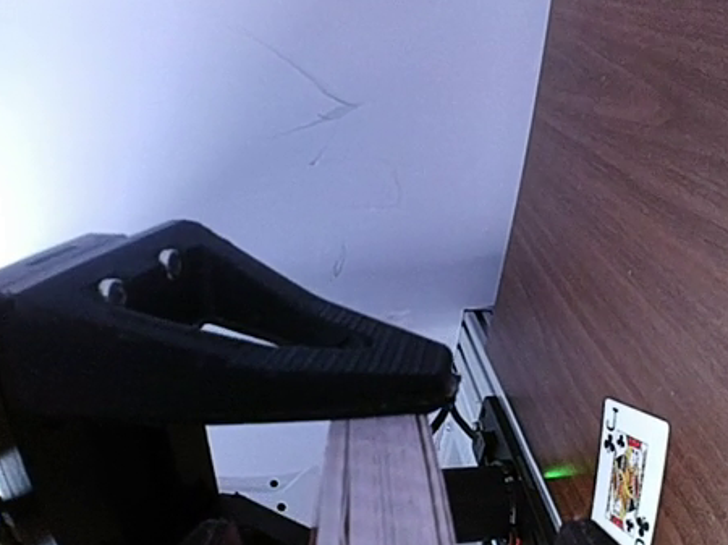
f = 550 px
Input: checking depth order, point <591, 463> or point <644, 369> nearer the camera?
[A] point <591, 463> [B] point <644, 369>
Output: B
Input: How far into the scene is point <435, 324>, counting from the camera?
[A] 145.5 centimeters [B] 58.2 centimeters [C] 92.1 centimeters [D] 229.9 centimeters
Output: B
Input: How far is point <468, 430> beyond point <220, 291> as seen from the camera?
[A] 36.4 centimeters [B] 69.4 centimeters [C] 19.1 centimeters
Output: A
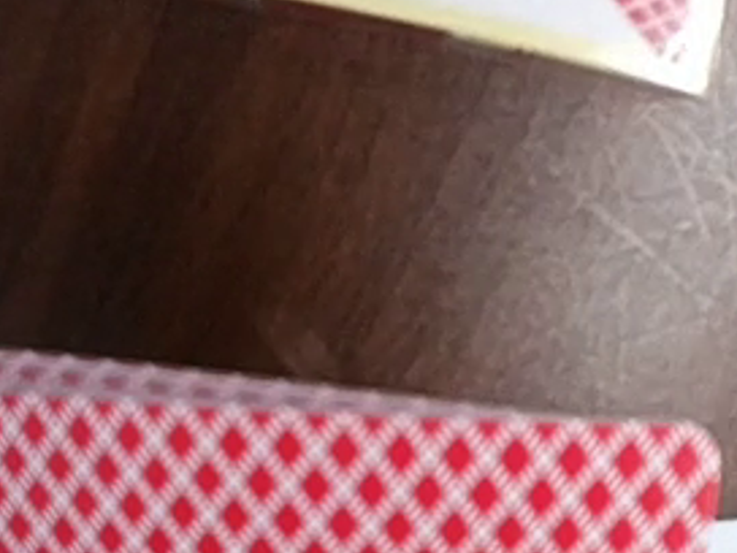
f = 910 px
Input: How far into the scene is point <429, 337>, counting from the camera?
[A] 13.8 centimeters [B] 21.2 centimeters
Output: A
